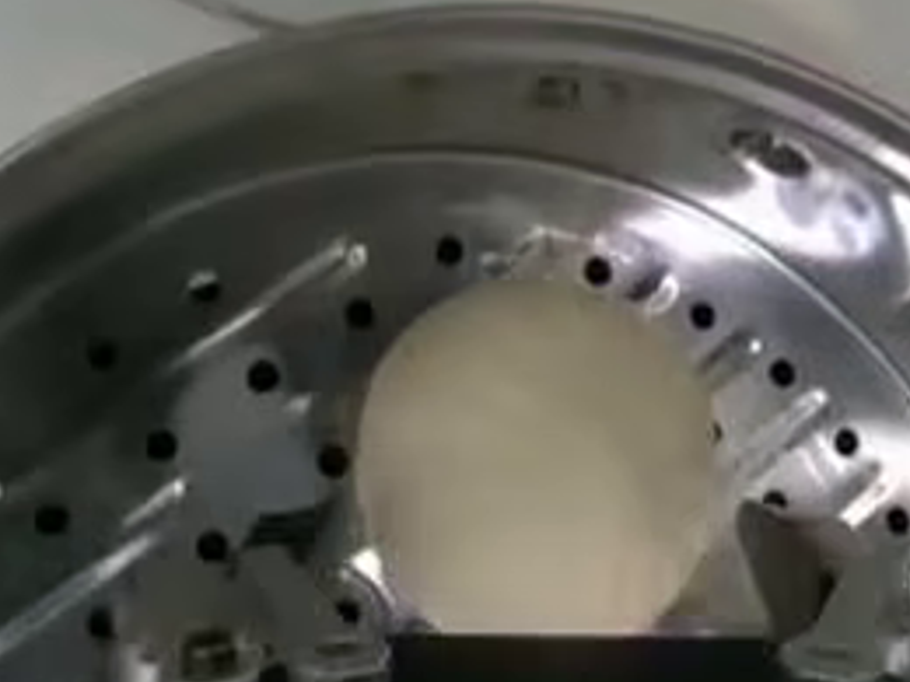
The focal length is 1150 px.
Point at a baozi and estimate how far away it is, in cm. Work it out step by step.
Location: (537, 449)
Opposite edges: (351, 456), (719, 456)
Size in pixels = 719 - 351 = 368 px
Physical size ≈ 7.3 cm
Depth = focal length × physical size / size in pixels = 1150 × 7.3 / 368 = 22.8 cm
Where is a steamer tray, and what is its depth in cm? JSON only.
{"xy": [68, 554], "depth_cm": 22.4}
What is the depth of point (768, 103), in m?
0.209
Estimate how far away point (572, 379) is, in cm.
22.1
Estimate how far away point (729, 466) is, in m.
0.265
